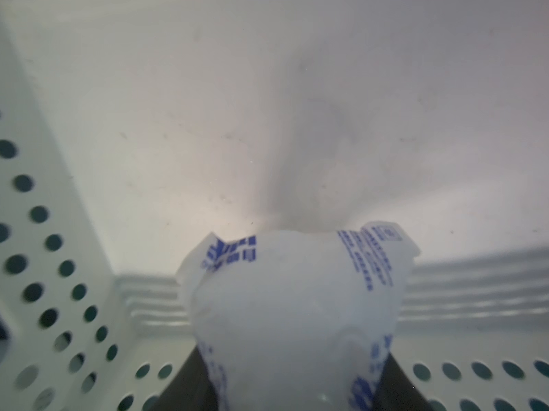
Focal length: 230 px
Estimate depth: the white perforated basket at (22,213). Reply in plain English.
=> From where the picture was taken, the white perforated basket at (22,213) is about 10.6 centimetres away.
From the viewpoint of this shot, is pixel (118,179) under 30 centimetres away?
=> Yes.
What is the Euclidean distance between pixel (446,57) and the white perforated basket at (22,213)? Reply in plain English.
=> The 3D distance between pixel (446,57) and the white perforated basket at (22,213) comes to 19.0 centimetres.
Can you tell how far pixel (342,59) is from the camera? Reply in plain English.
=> The camera sees pixel (342,59) at a depth of 9.0 centimetres.
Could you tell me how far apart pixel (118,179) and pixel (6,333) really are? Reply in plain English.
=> A string stretched from pixel (118,179) to pixel (6,333) would measure 7.4 centimetres.
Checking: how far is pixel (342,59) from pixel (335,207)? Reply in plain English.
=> A straight line from pixel (342,59) to pixel (335,207) would be 6.1 centimetres long.
